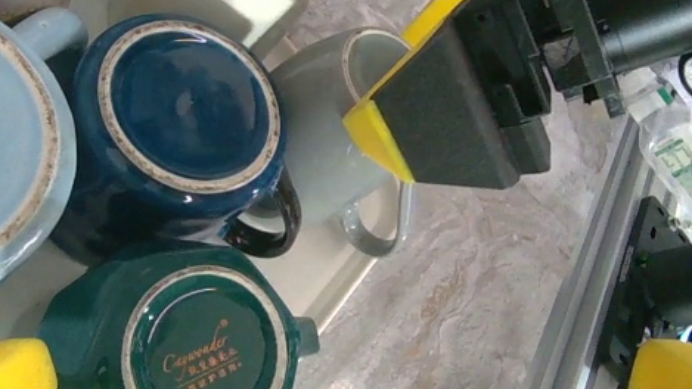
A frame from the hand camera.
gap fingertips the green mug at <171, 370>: 3 inches
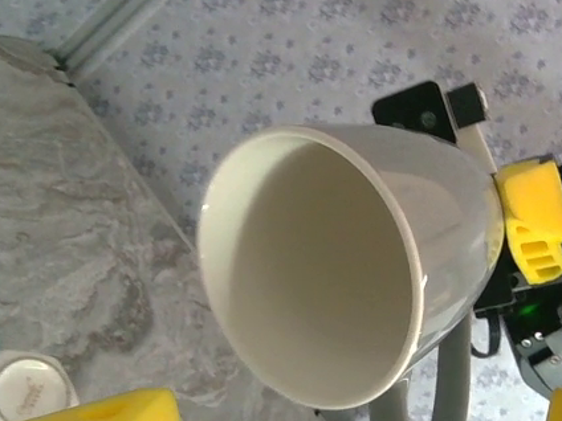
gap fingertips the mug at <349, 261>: 4 inches
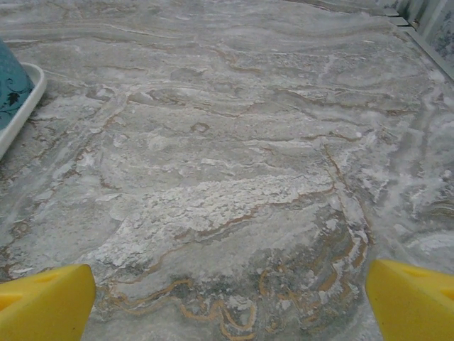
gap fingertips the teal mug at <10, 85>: 9 inches
